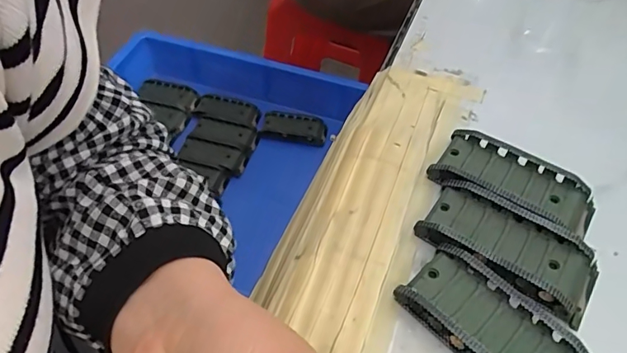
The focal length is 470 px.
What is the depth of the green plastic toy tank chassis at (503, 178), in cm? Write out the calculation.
Edges: (444, 152), (595, 211)
True size: about 10.2 cm
Apparent size = sqrt((595 - 444)^2 + (211 - 152)^2) = 162 px
Depth = focal length * true size / apparent size = 470 * 10.2 / 162 = 29.6 cm
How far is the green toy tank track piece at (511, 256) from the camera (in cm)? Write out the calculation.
Edges: (436, 201), (592, 292)
True size: about 10.3 cm
Apparent size = sqrt((592 - 436)^2 + (292 - 201)^2) = 181 px
Depth = focal length * true size / apparent size = 470 * 10.3 / 181 = 26.7 cm
